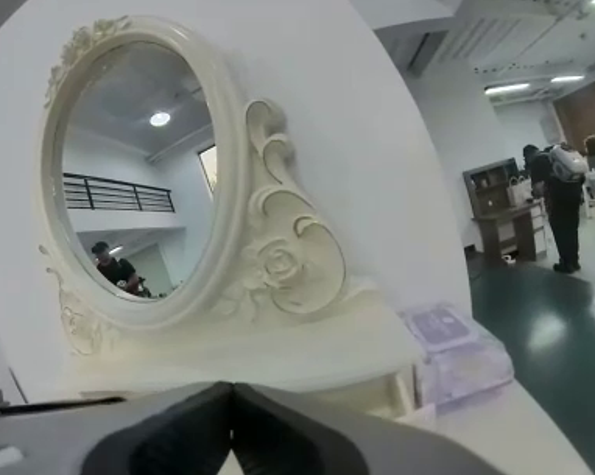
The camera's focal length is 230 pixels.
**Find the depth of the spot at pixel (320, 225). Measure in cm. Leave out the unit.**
32.1

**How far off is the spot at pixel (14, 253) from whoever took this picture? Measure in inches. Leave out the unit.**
14.8

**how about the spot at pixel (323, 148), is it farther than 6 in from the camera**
Yes

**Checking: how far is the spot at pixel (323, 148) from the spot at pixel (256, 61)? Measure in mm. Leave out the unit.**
184

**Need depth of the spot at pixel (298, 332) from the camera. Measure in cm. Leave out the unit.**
32.8

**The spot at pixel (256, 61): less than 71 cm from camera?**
Yes

